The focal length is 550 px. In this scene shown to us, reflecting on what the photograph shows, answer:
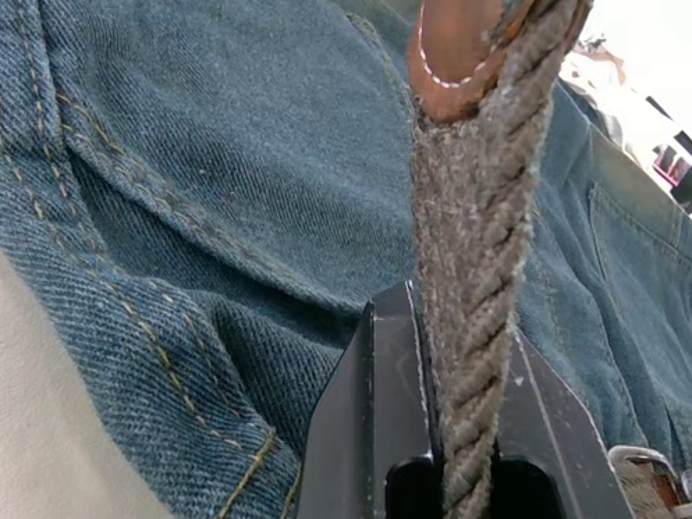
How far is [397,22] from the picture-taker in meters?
0.262

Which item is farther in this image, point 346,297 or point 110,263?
point 346,297

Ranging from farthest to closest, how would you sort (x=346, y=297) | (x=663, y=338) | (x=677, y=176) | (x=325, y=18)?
(x=677, y=176) > (x=663, y=338) > (x=325, y=18) > (x=346, y=297)

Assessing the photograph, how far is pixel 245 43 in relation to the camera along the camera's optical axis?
0.560 feet

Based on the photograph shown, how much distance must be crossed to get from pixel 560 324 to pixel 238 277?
0.148m

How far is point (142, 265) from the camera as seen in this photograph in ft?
0.349

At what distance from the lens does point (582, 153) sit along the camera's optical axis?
0.344 m

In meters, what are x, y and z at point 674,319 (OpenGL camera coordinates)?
(0.226, -0.041, -0.356)

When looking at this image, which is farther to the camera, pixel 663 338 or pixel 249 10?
pixel 663 338

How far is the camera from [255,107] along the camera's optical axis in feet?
0.510

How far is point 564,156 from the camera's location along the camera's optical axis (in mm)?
328

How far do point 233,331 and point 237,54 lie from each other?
9.9 centimetres

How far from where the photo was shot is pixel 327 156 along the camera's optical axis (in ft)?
0.551

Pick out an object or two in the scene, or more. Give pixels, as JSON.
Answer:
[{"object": "belt", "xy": [474, 252]}]

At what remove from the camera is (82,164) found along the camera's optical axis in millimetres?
109

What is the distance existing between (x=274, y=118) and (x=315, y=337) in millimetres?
71

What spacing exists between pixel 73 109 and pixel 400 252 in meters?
0.091

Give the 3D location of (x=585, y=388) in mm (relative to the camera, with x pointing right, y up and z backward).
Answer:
(90, -49, -197)
